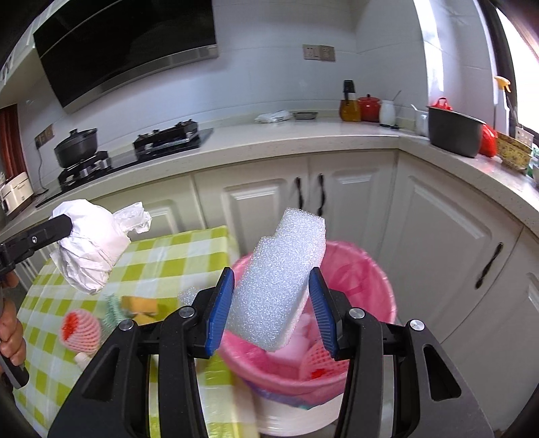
Query: Direction check: does moving the yellow-green checked cloth @ [158, 268] to the sponge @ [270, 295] mean going left or right in the image?
Options: left | right
Result: right
Query: In the robot's view, is the sponge wider than 2 centimetres?
Options: No | Yes
Result: Yes
Query: Looking at the sponge, would the yellow-green checked cloth @ [158, 268] have to come closer to the camera or go farther from it to end up there?
Options: closer | farther
Result: closer
